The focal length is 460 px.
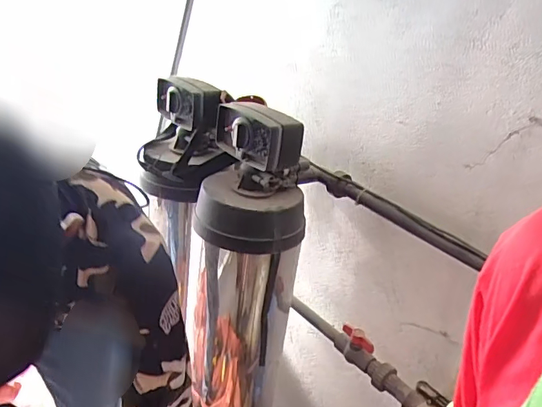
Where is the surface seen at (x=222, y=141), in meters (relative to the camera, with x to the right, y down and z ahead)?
(-0.110, -0.139, 1.049)

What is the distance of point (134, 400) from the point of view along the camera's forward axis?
2.343 feet

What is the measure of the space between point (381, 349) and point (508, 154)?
2.007 ft

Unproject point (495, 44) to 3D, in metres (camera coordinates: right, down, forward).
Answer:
(0.422, -0.298, 0.874)

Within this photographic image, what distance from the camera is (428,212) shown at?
1.036 m

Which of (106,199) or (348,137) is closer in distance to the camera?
(106,199)

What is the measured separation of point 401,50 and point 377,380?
773mm

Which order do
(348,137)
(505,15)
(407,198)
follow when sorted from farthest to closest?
(348,137) > (407,198) > (505,15)

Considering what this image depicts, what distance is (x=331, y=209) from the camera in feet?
4.397

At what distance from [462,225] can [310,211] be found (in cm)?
52.2

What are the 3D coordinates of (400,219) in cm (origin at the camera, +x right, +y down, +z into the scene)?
(28.0, 3.4, 100.5)

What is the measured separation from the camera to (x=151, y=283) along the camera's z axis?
63.2 cm

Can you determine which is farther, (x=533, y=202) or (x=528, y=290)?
(x=533, y=202)

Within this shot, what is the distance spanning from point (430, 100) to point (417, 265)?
394 millimetres

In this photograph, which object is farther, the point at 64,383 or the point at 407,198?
the point at 407,198

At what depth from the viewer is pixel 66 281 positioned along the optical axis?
1.961 ft

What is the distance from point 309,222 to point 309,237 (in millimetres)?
48

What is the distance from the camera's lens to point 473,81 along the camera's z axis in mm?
919

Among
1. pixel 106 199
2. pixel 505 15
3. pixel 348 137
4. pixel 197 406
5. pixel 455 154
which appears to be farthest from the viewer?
pixel 197 406

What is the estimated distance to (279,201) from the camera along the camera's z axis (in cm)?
102.9

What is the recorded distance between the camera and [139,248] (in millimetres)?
591

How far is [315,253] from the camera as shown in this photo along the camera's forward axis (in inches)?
56.41

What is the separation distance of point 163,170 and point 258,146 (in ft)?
1.013
